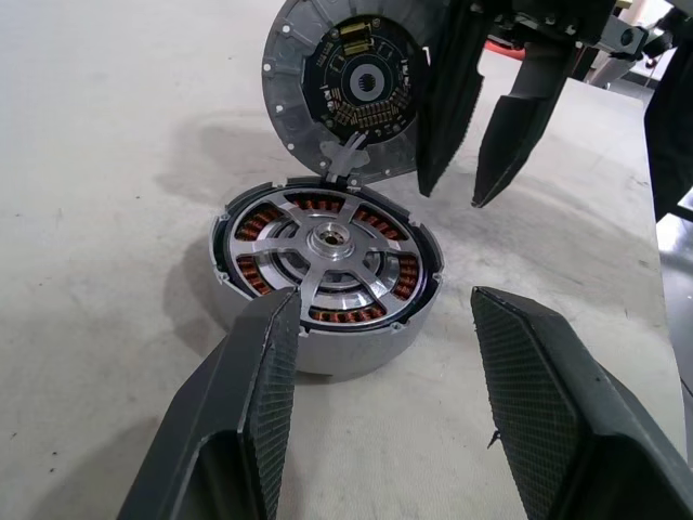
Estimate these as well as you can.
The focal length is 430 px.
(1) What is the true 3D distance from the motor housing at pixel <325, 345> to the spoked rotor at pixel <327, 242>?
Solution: 0.049 m
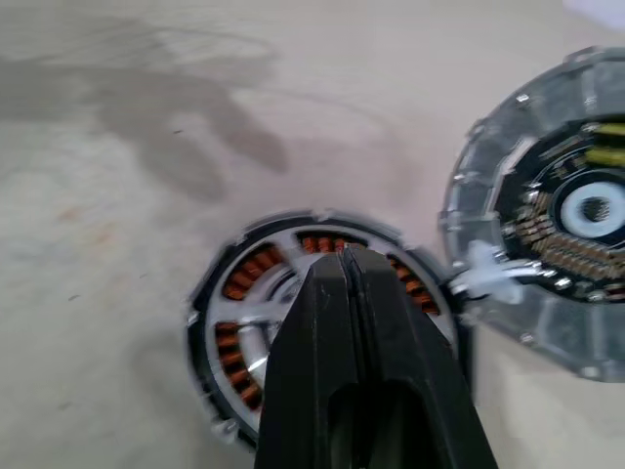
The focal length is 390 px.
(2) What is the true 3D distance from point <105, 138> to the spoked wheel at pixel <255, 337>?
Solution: 0.145 m
